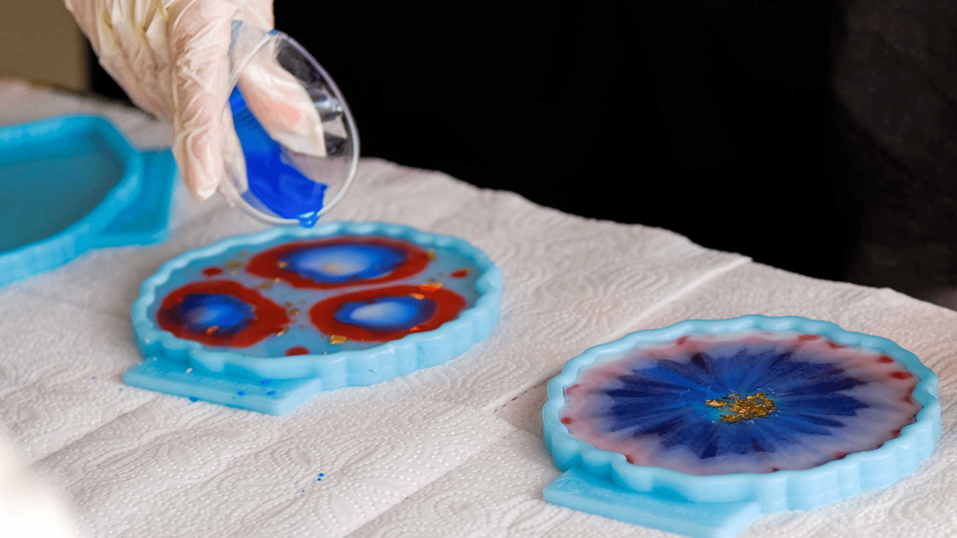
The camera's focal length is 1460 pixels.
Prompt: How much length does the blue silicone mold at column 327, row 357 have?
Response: The longest visible dimension of the blue silicone mold at column 327, row 357 is 0.127 metres.

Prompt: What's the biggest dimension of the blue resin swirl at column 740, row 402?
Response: The maximum extent of the blue resin swirl at column 740, row 402 is roughly 0.105 metres.

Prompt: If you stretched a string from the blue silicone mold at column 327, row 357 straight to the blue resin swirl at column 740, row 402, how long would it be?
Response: The direct distance between the blue silicone mold at column 327, row 357 and the blue resin swirl at column 740, row 402 works out to 0.134 metres.

